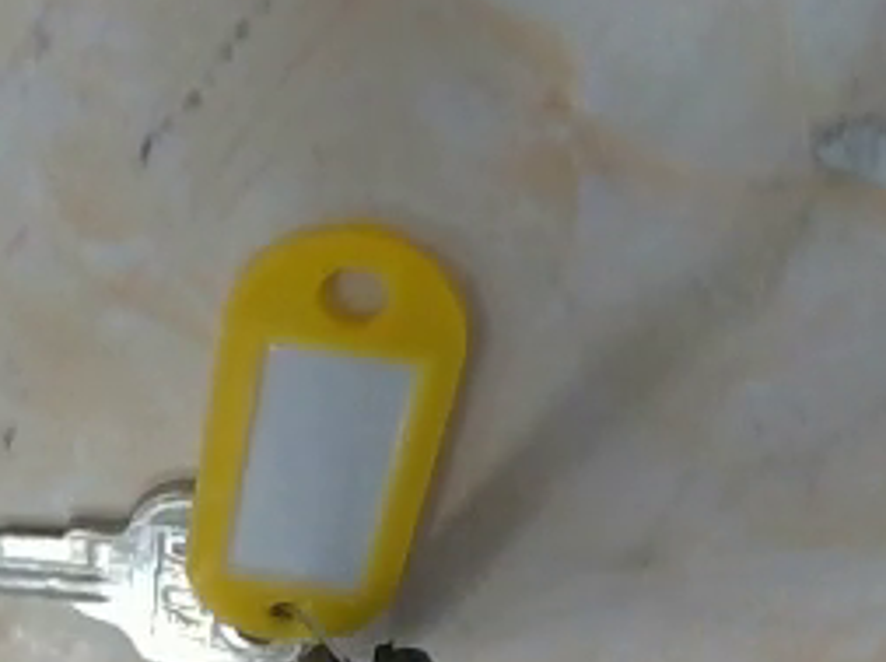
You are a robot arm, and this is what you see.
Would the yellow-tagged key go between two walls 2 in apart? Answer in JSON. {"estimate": true}
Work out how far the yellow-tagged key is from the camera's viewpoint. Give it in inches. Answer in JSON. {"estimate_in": 4.8}
